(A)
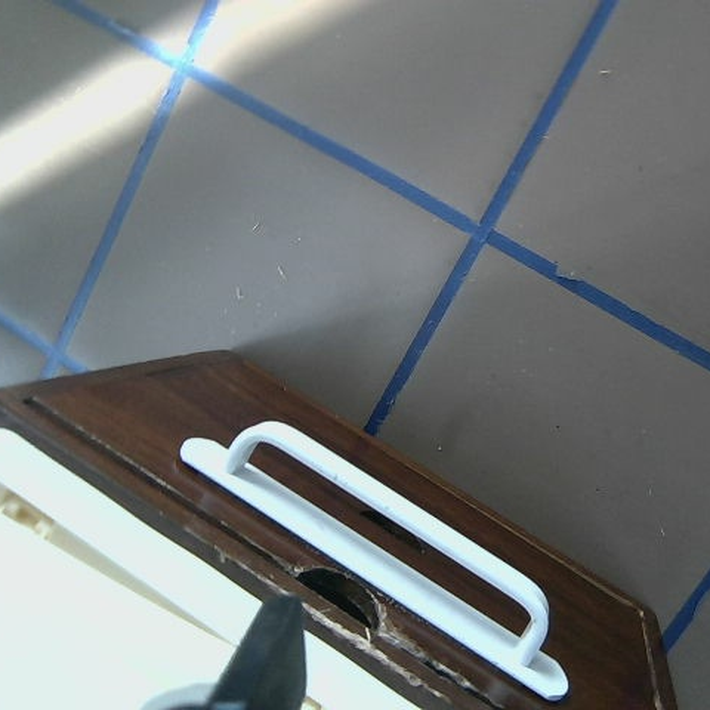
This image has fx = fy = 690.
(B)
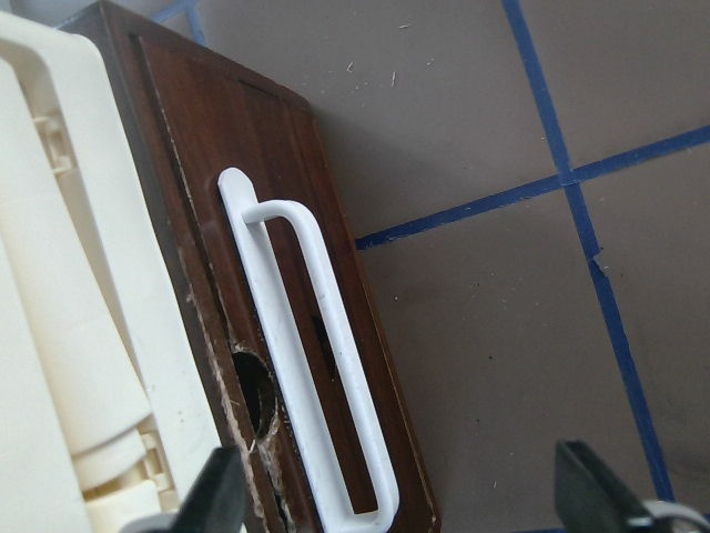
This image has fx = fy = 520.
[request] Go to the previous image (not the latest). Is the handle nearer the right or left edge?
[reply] right
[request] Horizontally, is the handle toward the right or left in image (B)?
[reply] left
